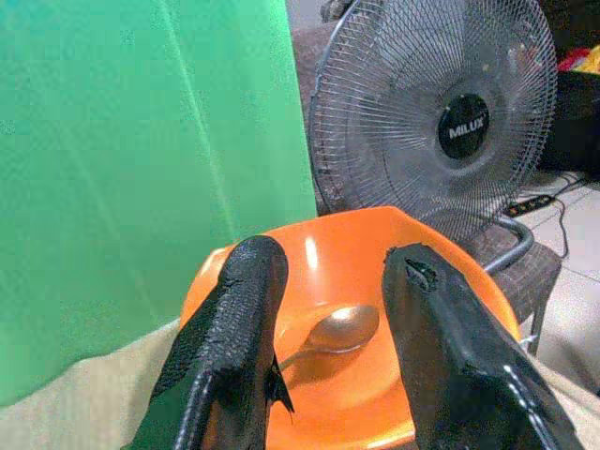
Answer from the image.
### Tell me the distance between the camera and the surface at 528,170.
About 65.0 centimeters.

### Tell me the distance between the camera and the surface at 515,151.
About 62.1 centimeters.

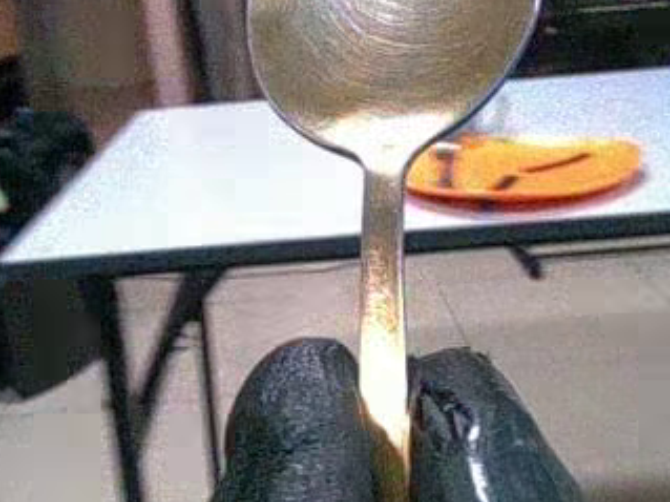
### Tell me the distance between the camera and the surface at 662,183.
About 71.6 centimeters.

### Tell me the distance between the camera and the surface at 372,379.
About 9.2 centimeters.

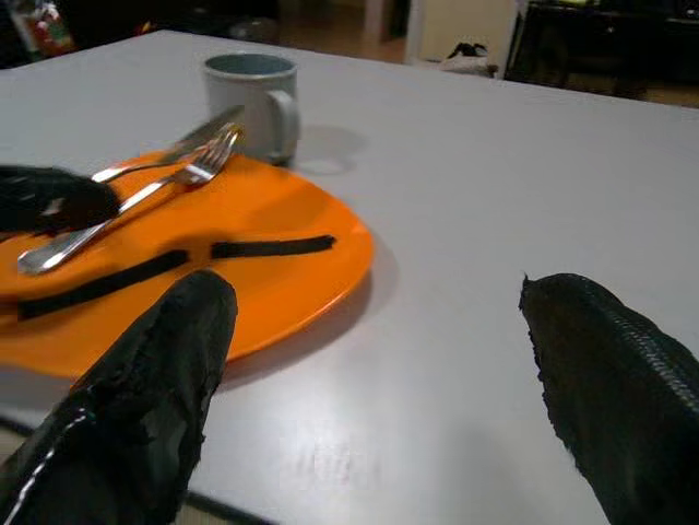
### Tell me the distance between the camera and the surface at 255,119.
About 36.2 centimeters.

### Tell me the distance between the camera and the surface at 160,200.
About 31.9 centimeters.

